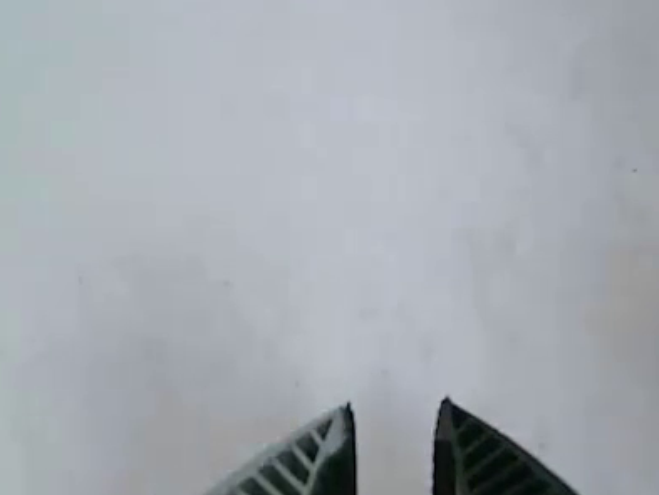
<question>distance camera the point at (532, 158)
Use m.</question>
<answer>0.149 meters.</answer>
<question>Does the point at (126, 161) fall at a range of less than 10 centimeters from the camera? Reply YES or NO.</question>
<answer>NO.</answer>
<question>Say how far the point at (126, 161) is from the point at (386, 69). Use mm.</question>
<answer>62 millimeters.</answer>
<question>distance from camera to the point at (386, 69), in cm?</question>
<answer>16.5 centimeters.</answer>
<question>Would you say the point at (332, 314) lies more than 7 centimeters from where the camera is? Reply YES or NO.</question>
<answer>YES.</answer>
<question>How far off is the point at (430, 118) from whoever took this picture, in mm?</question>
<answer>158 millimeters.</answer>
